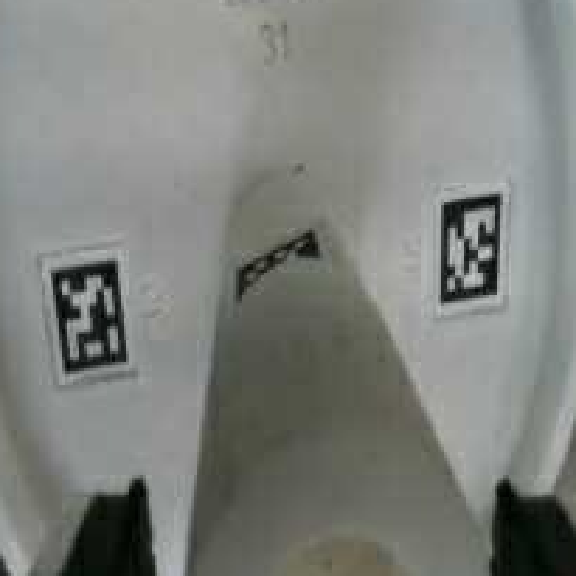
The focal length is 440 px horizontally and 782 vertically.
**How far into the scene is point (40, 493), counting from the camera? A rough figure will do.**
I'd say 15 centimetres.

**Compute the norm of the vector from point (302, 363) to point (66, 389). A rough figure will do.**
About 11 centimetres, straight-line.

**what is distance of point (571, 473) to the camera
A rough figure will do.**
About 17 centimetres from the camera.

